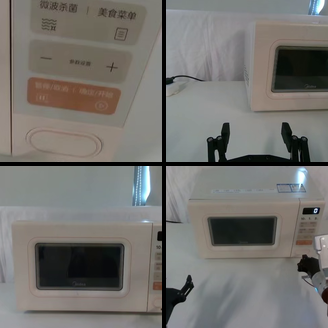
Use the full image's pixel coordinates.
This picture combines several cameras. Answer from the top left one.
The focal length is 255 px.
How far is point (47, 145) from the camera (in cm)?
19.8
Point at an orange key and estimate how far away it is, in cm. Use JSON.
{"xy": [73, 97], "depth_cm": 16.6}
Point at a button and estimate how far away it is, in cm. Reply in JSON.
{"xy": [64, 143], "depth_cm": 19.5}
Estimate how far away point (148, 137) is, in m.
0.266
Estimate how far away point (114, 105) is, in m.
0.167
